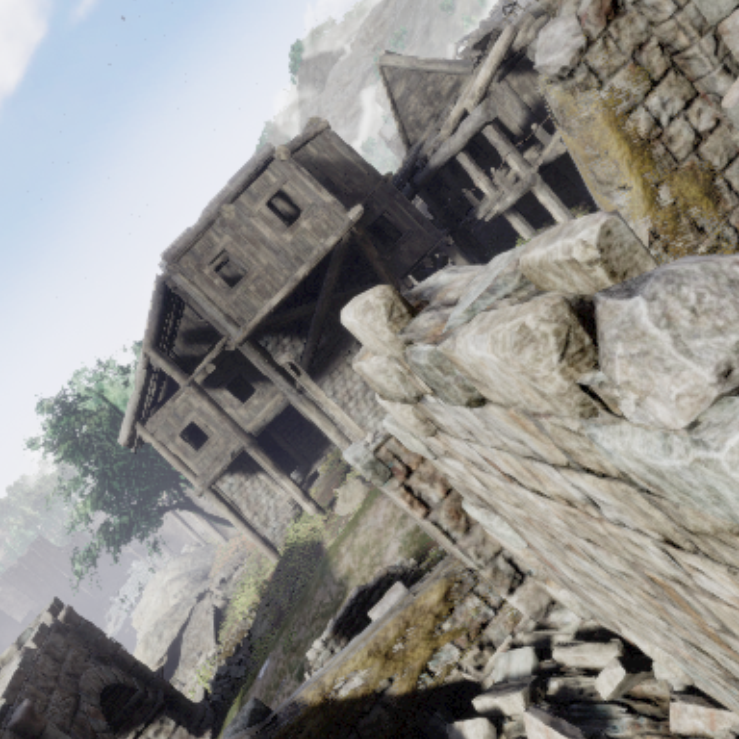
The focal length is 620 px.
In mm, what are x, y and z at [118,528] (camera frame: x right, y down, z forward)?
(-12614, 7965, 29461)

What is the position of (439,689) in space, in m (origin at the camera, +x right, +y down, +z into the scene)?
(0.76, 3.57, 6.70)

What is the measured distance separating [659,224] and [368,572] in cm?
1006

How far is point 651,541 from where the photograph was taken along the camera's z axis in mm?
2758

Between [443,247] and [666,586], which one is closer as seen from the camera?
[666,586]

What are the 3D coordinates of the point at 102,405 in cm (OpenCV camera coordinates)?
(-1415, 192, 3150)

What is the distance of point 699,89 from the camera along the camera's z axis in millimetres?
7333

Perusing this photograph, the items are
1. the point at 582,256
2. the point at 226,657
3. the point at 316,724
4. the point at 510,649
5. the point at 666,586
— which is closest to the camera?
the point at 582,256

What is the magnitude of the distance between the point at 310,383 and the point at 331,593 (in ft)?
19.2

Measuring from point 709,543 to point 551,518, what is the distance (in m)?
1.60

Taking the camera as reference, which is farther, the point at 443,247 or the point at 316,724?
the point at 443,247

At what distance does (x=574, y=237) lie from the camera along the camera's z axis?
7.67 feet

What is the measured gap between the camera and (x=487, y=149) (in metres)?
23.6

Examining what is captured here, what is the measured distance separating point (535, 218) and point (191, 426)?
648 inches

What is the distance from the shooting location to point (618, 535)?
10.0 feet

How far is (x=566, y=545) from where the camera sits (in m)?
4.18

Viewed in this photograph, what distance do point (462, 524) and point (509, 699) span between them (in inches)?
66.3

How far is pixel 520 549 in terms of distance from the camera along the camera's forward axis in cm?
538

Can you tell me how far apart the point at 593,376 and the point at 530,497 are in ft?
6.52

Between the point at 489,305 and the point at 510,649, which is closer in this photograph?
the point at 489,305

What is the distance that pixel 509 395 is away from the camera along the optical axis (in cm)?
245

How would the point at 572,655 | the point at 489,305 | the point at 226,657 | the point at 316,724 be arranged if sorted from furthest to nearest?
the point at 226,657 → the point at 316,724 → the point at 572,655 → the point at 489,305

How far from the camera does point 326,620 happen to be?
1451 cm
